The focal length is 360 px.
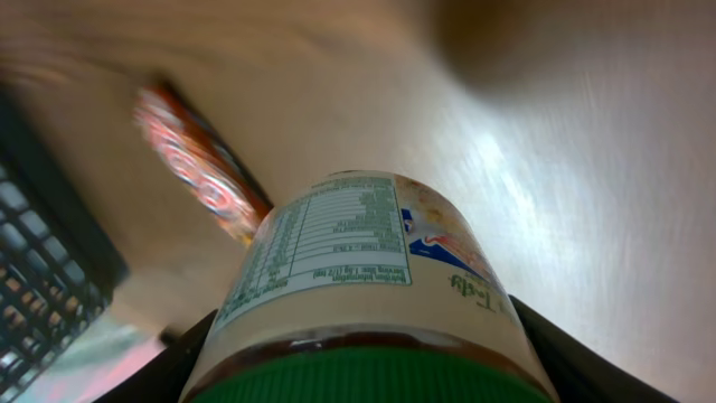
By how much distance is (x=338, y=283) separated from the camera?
64 millimetres

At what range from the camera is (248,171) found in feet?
0.85

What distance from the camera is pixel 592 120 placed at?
0.14 meters

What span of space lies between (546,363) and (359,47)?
15.1cm

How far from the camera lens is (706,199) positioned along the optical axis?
139mm

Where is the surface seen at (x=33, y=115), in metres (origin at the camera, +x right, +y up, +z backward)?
(-0.335, 0.088, -0.374)

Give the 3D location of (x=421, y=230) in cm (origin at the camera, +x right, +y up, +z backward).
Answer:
(1.4, -0.6, -7.9)

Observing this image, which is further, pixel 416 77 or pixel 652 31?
pixel 416 77

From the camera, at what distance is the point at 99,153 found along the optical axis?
35.0 centimetres

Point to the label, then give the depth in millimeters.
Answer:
[324, 249], 73 millimeters

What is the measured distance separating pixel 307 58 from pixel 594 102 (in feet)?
0.43

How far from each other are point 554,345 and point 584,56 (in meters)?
0.12

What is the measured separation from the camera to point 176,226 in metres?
0.35

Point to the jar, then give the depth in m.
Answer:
[358, 258], 0.069 m

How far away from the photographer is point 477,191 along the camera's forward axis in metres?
0.18

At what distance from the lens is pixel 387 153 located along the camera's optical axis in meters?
0.20

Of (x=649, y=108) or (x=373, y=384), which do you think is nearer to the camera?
(x=373, y=384)

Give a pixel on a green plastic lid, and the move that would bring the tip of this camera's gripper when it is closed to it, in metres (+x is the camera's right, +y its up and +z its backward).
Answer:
(369, 378), offset (0.002, 0.010, 0.044)

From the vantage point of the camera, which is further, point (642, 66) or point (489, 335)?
point (642, 66)

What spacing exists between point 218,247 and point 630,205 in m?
0.31
